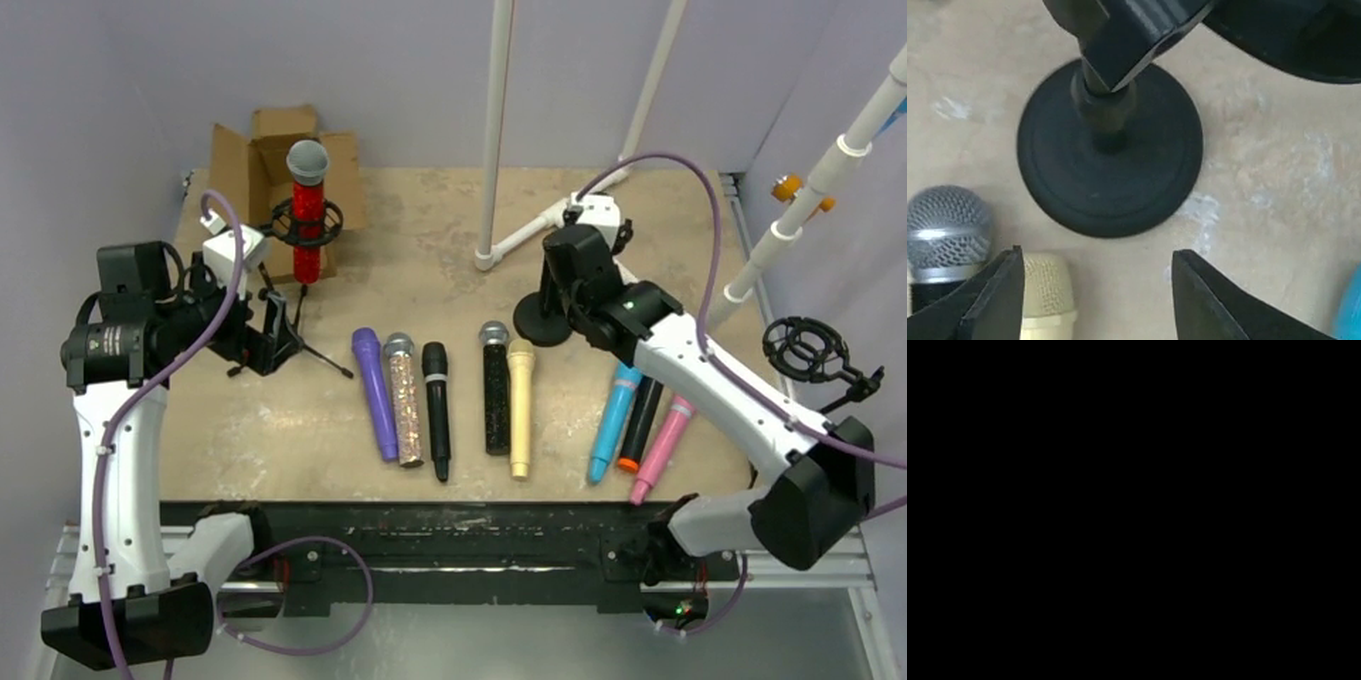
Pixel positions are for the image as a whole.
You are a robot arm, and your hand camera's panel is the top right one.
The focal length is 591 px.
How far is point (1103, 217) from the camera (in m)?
0.333
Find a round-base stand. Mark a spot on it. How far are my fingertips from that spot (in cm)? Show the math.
Where the fingertips would meet: at (1097, 260), depth: about 14.6 cm
Round-base stand: at (1108, 167), depth: about 33.7 cm
Ahead = object depth - fingertip depth = 33.7 - 14.6 = 19.1 cm
Right of the fingertips: about 0.3 cm
Down from the fingertips: about -0.6 cm
Straight-line distance = sqrt(ahead^2 + right^2 + down^2) = sqrt(19.1^2 + 0.3^2 + (-0.6)^2) = 19.1 cm
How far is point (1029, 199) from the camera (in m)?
0.349
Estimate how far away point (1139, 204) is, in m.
0.334
